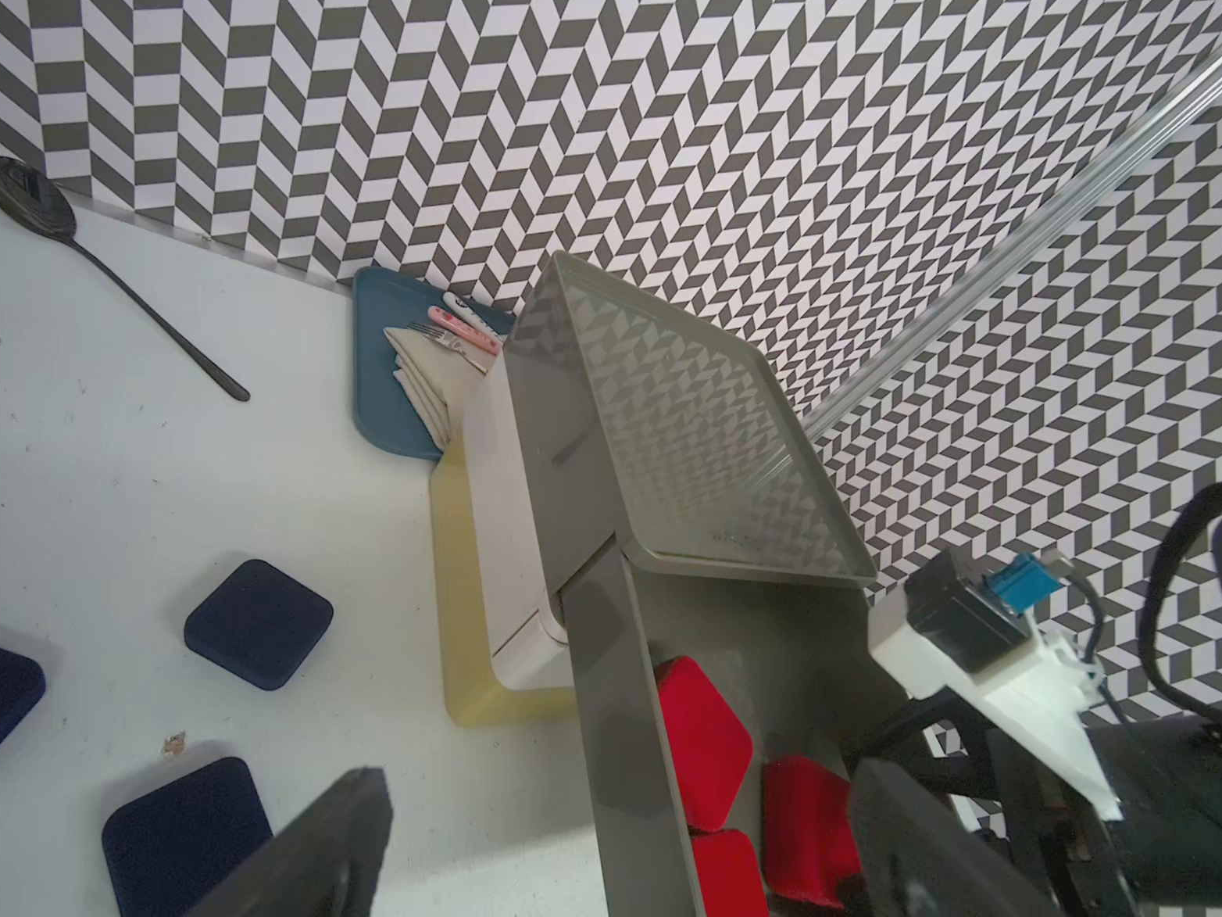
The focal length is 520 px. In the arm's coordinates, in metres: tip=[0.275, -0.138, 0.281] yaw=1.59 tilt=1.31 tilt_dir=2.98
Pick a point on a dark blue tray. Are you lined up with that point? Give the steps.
Dark blue tray: at (384, 383)
Where the gripper would land if lowered vertically: below the image
Offset right in the image ≈ -0.061 m
Offset up in the image ≈ 0.345 m
Image right, in the arm's axes = (cos(yaw), sin(yaw)) = (cos(1.59), sin(1.59)) = (-0.019, 1.000)
Image up, in the arm's axes = (-sin(yaw), cos(yaw)) = (-1.000, -0.019)
Move = offset right × image right + offset up × image up = -0.061 × (-0.019, 1.000) + 0.345 × (-1.000, -0.019) = (-0.344, -0.068) m
New position = tip + move = (0.275, -0.138) + (-0.344, -0.068) = (-0.069, -0.206) m
Distance to move = √((-0.344)² + (-0.068)²) = 0.351 m
Lined up (within 0.02 m)? 0.351 ≥ 0.02, so no
